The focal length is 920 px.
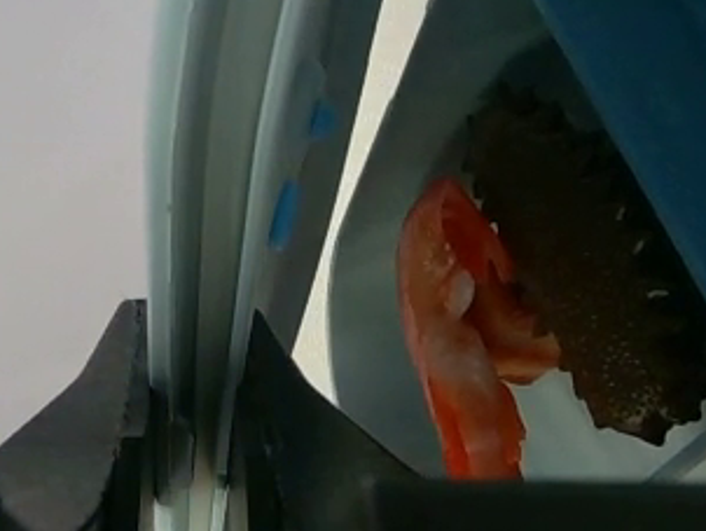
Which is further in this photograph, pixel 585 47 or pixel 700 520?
pixel 585 47

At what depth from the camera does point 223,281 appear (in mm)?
102

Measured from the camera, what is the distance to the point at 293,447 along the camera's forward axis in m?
0.089

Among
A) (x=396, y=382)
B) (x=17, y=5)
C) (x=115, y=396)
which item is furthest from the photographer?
(x=17, y=5)

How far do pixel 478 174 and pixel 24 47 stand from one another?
0.256 metres

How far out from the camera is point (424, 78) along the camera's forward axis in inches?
7.57

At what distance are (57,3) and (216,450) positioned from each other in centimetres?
29.8

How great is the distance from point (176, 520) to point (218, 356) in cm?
2.5

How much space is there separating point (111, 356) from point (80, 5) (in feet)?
0.945

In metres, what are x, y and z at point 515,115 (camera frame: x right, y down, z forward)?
(0.032, -0.030, 0.188)

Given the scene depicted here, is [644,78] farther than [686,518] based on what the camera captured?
Yes

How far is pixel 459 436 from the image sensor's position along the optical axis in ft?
0.606

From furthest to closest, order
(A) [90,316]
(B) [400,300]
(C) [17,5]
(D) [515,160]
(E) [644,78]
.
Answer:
(A) [90,316] → (C) [17,5] → (B) [400,300] → (D) [515,160] → (E) [644,78]

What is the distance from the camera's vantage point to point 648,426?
16.3 centimetres

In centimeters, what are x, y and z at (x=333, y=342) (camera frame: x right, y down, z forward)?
(-0.6, 2.0, 24.2)

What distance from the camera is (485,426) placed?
0.605 feet

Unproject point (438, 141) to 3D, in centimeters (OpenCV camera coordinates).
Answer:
(1.8, -2.8, 20.6)

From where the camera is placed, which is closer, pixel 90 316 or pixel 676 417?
pixel 676 417

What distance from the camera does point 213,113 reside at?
90mm

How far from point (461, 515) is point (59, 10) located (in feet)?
1.216

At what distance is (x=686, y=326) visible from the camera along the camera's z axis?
0.162 meters

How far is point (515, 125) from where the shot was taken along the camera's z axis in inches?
7.36
